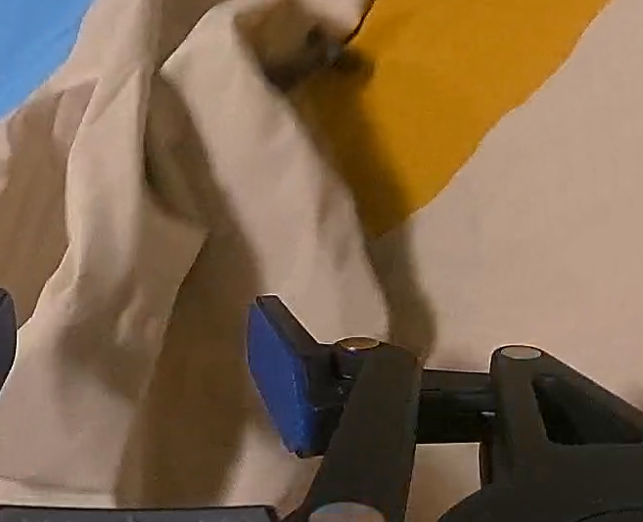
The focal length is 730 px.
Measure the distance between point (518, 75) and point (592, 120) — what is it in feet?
0.128

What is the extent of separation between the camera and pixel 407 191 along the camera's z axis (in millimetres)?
292

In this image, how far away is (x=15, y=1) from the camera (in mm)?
594

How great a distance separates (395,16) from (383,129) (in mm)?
56

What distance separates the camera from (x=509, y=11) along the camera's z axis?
0.290 metres

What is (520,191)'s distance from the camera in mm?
266

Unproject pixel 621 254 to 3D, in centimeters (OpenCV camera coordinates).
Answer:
(10.3, 0.1, 23.6)

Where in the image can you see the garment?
(199, 117)

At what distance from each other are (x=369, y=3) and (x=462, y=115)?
0.080 m

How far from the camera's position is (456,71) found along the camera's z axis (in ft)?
0.967

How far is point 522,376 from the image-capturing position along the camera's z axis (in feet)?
0.313

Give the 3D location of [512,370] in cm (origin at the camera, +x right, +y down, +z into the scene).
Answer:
(2.6, 1.5, 9.7)

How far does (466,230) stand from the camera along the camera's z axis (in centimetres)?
27.3

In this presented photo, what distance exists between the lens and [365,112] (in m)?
0.311
